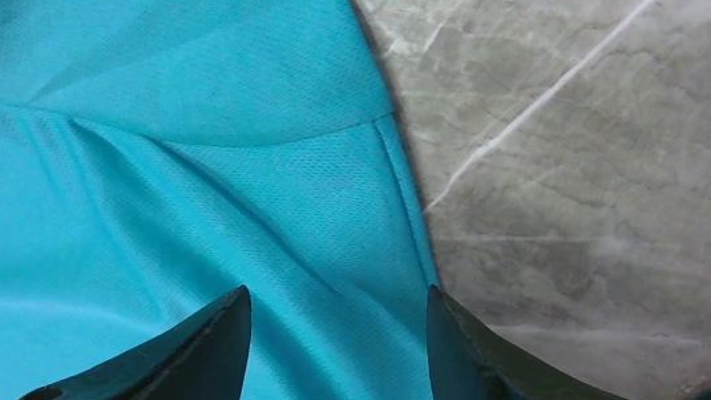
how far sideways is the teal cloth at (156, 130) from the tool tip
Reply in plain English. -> Close to 2.4 inches to the left.
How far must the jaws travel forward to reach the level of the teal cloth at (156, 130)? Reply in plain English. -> I'd say 2.1 inches.
